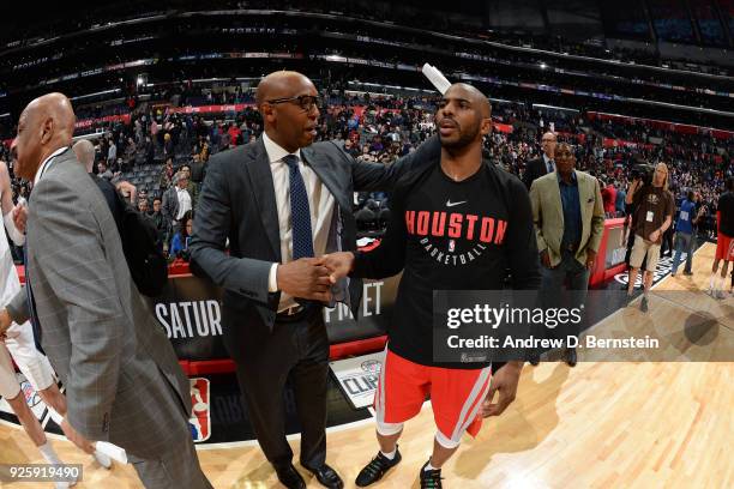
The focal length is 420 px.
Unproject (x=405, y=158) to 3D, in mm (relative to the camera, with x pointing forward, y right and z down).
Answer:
(1823, 170, -375)

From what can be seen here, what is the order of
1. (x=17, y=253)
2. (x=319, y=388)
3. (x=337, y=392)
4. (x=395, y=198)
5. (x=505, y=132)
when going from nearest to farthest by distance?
(x=395, y=198), (x=319, y=388), (x=337, y=392), (x=17, y=253), (x=505, y=132)

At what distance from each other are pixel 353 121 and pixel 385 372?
17337 mm

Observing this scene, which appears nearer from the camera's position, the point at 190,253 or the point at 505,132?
the point at 190,253

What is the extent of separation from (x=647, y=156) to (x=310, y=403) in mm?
27291

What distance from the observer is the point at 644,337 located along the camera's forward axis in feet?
13.1

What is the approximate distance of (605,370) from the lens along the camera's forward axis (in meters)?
3.31

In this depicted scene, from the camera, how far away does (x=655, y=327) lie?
4.15 m

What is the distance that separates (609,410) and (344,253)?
7.86 feet

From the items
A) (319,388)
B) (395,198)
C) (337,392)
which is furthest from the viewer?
(337,392)

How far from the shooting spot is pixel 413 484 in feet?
7.17

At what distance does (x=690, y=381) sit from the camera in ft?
10.5

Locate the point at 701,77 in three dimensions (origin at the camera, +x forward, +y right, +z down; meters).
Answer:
(27.75, 22.23, -11.14)

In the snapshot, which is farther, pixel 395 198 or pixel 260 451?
pixel 260 451

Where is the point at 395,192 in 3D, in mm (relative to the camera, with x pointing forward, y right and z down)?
(1637, 111, -205)

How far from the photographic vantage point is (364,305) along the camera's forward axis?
353 cm

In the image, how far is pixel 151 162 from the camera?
1361cm

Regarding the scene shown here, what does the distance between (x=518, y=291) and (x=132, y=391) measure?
4.47 ft

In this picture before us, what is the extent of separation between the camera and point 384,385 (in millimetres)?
1845

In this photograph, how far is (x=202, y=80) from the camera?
23766 mm

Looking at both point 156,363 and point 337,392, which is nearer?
point 156,363

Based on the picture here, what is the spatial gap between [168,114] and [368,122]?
8.72m

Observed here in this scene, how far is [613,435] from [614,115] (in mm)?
33399
